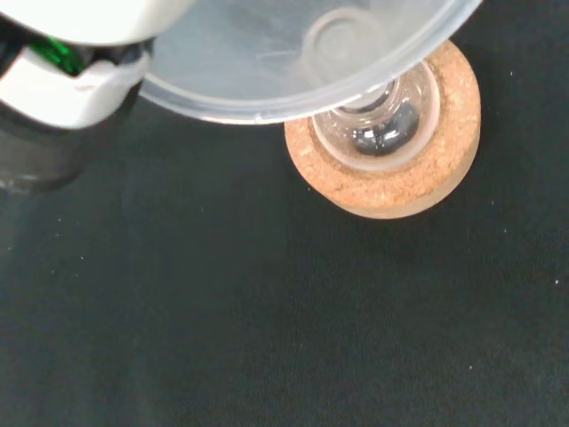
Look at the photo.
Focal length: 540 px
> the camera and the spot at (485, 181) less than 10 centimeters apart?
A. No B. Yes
A. No
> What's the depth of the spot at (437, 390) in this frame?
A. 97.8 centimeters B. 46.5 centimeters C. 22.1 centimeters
C. 22.1 centimeters
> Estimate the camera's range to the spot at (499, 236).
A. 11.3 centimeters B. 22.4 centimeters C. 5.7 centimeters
B. 22.4 centimeters
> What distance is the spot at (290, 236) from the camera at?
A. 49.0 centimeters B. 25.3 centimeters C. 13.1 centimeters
B. 25.3 centimeters
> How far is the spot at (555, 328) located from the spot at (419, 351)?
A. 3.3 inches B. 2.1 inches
B. 2.1 inches
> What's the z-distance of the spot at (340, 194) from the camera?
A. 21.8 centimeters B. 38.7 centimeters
A. 21.8 centimeters
